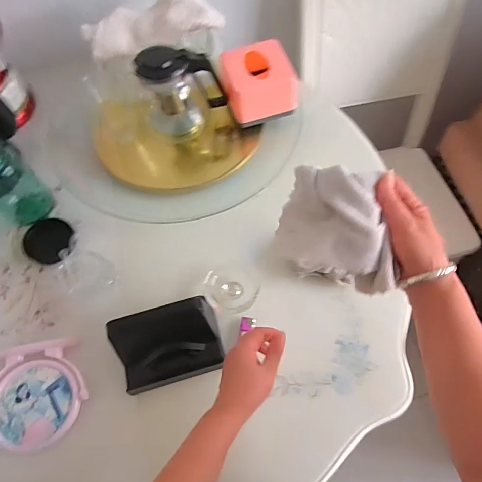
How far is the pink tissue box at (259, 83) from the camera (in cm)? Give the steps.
Endpoints: (248, 45), (272, 119)
Real size ≈ 14.3 cm
Apparent size = √((272 − 248)² + (119 − 45)²) = 78 px
Focal length ≈ 350 px
Distance from the camera = focal length × real size / apparent size = 350 × 14.3 / 78 = 64.2 cm
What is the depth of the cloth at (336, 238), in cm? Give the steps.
Endpoints: (336, 165), (336, 281)
Real size ≈ 10.9 cm
Apparent size = 281 − 165 = 116 px
Distance from the camera = focal length × real size / apparent size = 350 × 10.9 / 116 = 32.9 cm
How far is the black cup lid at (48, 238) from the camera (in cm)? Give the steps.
Endpoints: (21, 241), (73, 241)
Real size ≈ 8.5 cm
Apparent size = 73 − 21 = 52 px
Distance from the camera = focal length × real size / apparent size = 350 × 8.5 / 52 = 57.2 cm
